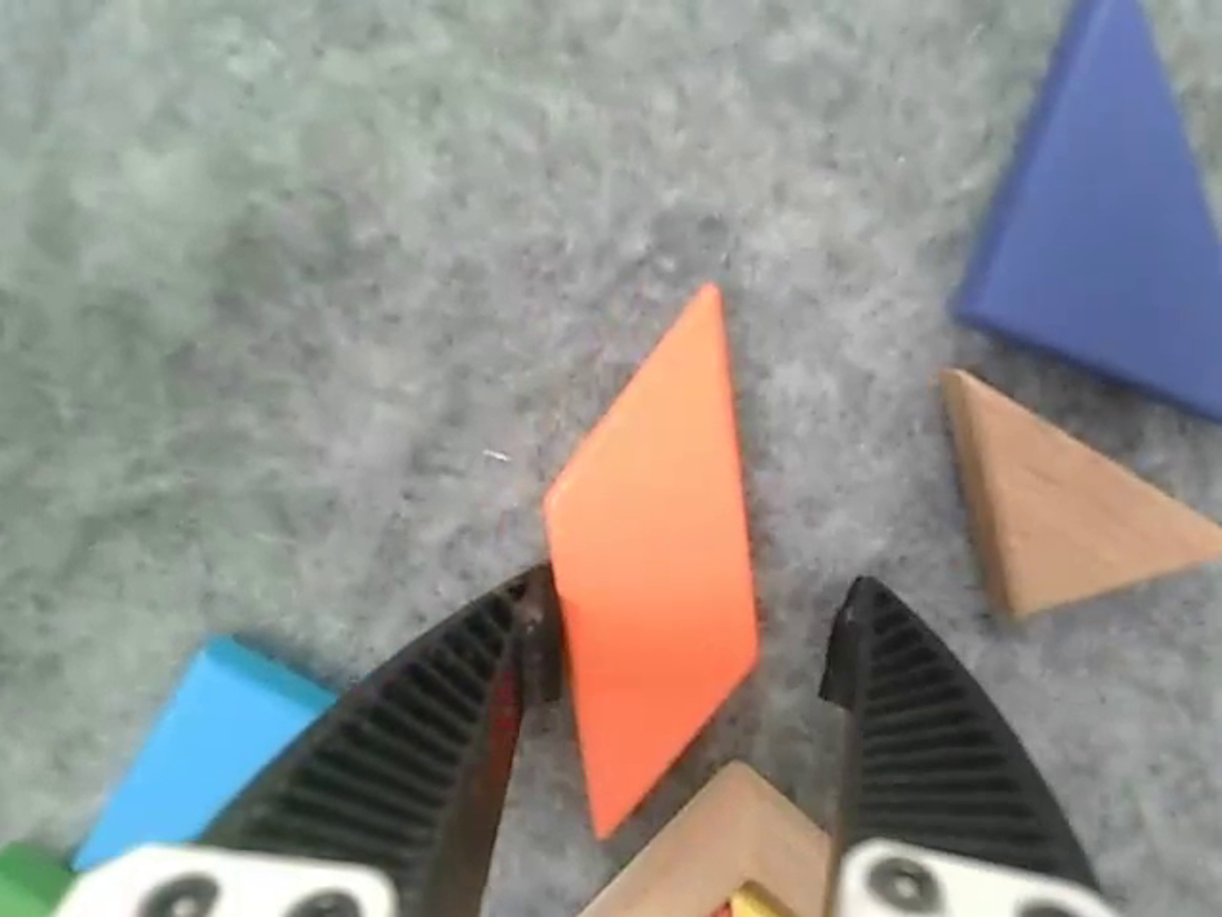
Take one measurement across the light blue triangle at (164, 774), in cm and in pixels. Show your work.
True span: about 3.9 cm
Edge pixels: (73, 866), (278, 663)
Span in the image = sqrt((278 - 73)^2 + (866 - 663)^2) = 289 px
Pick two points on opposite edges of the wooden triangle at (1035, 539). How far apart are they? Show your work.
True span: about 2.5 cm
Edge pixels: (998, 602), (1091, 449)
Span in the image = sqrt((1091 - 998)^2 + (602 - 449)^2) = 179 px
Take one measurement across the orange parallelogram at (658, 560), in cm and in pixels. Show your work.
True span: about 2.7 cm
Edge pixels: (553, 573), (750, 549)
Span in the image = sqrt((750 - 553)^2 + (573 - 549)^2) = 198 px
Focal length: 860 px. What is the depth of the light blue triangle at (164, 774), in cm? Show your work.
Depth = focal length * true span / span in the image = 860 * 3.9 / 289 = 11.6 cm
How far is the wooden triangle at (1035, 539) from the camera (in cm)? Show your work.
Depth = focal length * true span / span in the image = 860 * 2.5 / 179 = 12.0 cm
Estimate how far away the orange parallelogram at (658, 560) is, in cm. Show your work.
Depth = focal length * true span / span in the image = 860 * 2.7 / 198 = 11.7 cm
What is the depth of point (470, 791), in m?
0.09
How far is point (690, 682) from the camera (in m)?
0.12
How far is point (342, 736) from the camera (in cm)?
9.0
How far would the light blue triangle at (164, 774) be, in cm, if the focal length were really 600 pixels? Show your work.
Depth = focal length * true span / span in the image = 600 * 3.9 / 289 = 8.1 cm
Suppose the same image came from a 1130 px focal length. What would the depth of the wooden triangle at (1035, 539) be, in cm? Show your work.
Depth = focal length * true span / span in the image = 1130 * 2.5 / 179 = 15.8 cm
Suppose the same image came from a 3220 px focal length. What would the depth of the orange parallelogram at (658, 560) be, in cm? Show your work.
Depth = focal length * true span / span in the image = 3220 * 2.7 / 198 = 43.9 cm
